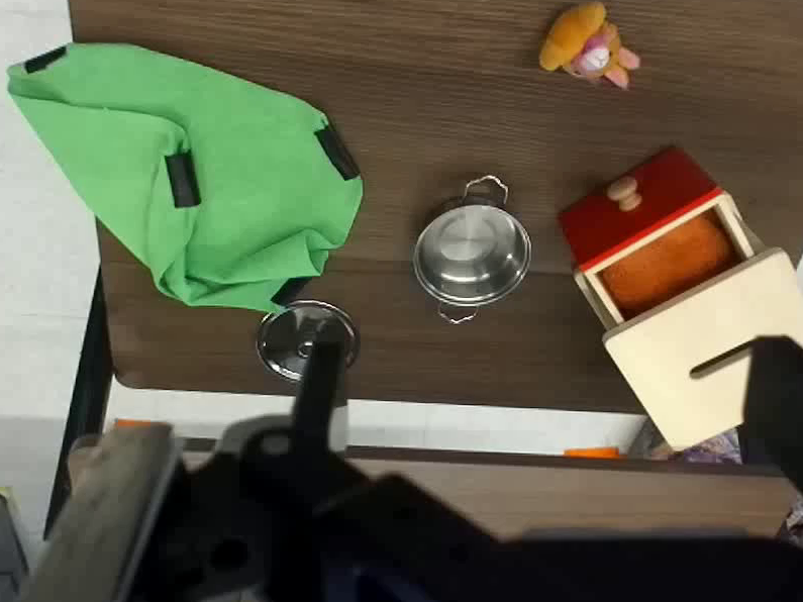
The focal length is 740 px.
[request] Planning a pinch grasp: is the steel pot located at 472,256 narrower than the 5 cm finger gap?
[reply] no
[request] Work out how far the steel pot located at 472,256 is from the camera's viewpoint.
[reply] 640 mm
